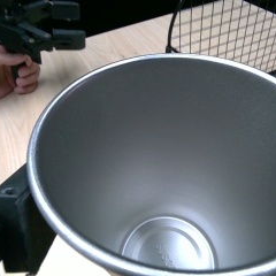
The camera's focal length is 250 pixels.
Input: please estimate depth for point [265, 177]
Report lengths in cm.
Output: Around 9.0 centimetres
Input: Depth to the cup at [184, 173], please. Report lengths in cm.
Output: Around 12.2 centimetres
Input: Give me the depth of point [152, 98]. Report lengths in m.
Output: Around 0.104 metres
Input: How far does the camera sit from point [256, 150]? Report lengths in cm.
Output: Around 9.3 centimetres
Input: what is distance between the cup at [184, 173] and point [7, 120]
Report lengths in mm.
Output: Around 327 millimetres
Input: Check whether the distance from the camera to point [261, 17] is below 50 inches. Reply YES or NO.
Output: YES
